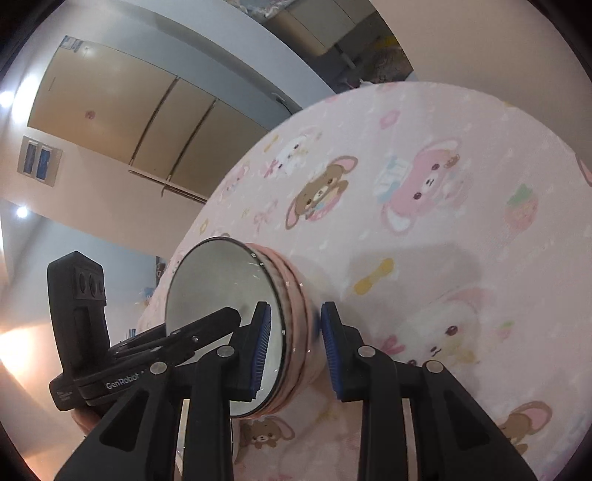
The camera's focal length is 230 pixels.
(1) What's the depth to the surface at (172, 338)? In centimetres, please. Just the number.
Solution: 12.0
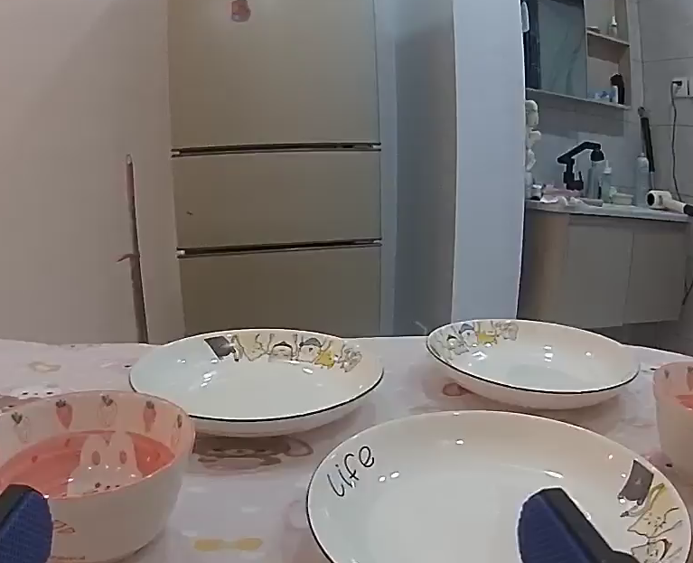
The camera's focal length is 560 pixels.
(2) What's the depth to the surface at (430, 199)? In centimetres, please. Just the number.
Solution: 168.6
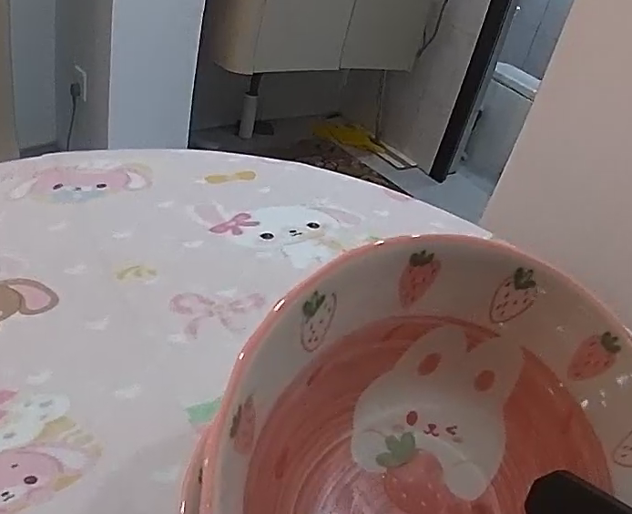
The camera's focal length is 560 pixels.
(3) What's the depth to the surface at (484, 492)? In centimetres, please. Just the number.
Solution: 14.7
